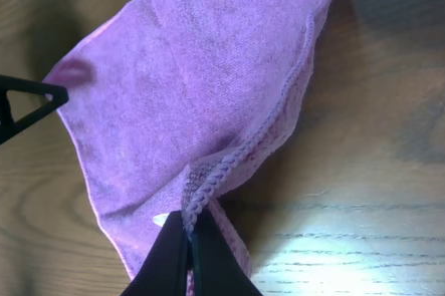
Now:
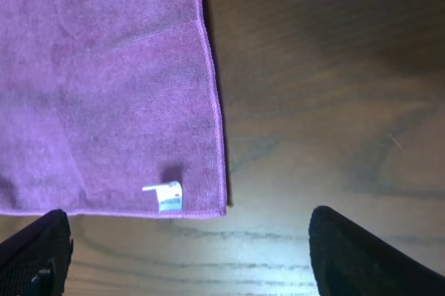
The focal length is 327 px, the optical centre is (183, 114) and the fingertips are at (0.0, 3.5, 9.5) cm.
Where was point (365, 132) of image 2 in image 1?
[416, 101]
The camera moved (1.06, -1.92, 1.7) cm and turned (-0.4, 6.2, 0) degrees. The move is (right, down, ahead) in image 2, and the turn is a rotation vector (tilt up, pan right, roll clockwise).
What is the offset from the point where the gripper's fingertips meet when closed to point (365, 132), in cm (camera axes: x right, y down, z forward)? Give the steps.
Match in image 1: (416, 101)
Lens distortion: small
With the camera's turn undone = (416, 101) rotated by (0.4, -6.2, 0) degrees = (366, 100)
Shift in y = 100 − 132 = -32 px
Pixels from centre = 100 − 114 = -14 px
Depth = (focal length × move down − pixels from centre × move ahead) / shift = (327 × (-1.92) − (-14) × 1.7) / (-32) = (-627.84 − (-23.8)) / (-32) = -604.04 / (-32) = 18.9 cm
Right of the camera = (x − centre x) × depth / focal length = (365 − 183) × 18.9 / 327 = 10.5 cm
Down from the camera = (y − centre y) × depth / focal length = (132 − 114) × 18.9 / 327 = 1.0 cm
From the fingertips = (right, down, depth) − fingertips = (10.5, 1.0, 18.9) − (0.0, 3.5, 9.5) = (10.5, -2.5, 9.4) cm
Would the fingertips close on that exact spot? no
